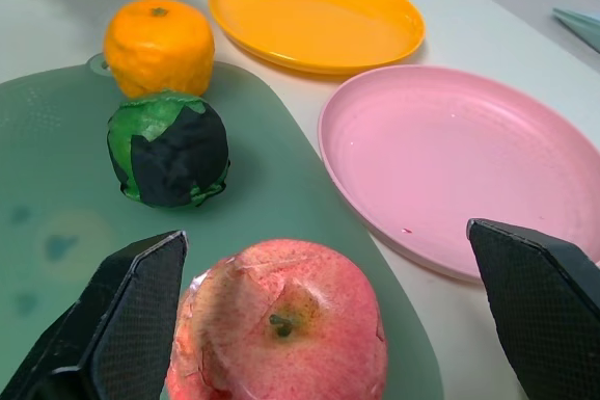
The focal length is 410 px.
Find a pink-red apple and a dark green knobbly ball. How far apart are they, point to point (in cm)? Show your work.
Pink-red apple: pixel (275, 383), depth ≈ 11.7 cm
Dark green knobbly ball: pixel (166, 135), depth ≈ 19.0 cm
Gap in the image plane ≈ 10.1 cm
Depth gap = 19.0 − 11.7 = 7.3 cm
Straight-line distance = √(gap in the image plane² + depth gap²) = √(10.1² + 7.3²) = 12.5 cm
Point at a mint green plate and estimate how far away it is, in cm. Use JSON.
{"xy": [45, 210], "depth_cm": 22.2}
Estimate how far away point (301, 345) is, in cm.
12.4
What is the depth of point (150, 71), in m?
0.244
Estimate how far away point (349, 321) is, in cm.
13.1
